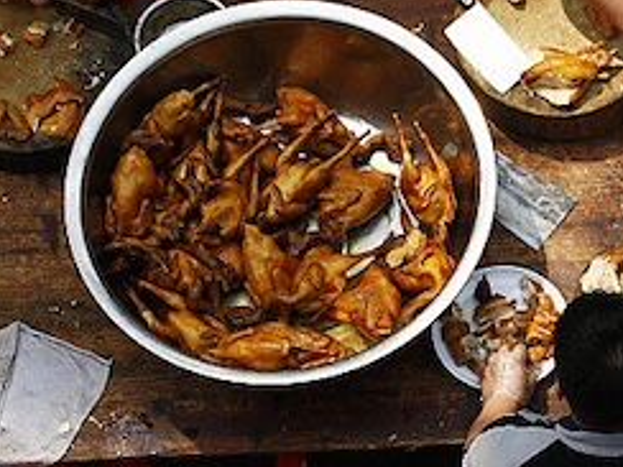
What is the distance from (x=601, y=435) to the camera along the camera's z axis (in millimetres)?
3882

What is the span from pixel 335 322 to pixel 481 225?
0.41 meters

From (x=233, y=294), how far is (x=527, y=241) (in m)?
0.65

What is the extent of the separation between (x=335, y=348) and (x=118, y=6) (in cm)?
112

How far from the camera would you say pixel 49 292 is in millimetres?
4626

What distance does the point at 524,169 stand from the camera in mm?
4561

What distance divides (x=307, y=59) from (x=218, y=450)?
2.90 feet

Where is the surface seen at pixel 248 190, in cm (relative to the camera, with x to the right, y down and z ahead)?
(-14, -10, 454)

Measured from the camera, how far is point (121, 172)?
14.5 feet

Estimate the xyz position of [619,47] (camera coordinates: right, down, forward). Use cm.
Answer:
(69, -42, 456)

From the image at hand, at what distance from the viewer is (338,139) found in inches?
181

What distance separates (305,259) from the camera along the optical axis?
4.50 metres

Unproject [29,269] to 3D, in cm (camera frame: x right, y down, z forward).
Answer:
(-62, 8, 465)

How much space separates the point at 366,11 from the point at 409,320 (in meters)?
0.75

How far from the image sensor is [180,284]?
4.41 metres

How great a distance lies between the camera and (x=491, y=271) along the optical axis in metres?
4.47

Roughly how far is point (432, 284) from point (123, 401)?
73 centimetres

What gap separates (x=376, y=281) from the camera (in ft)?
14.4
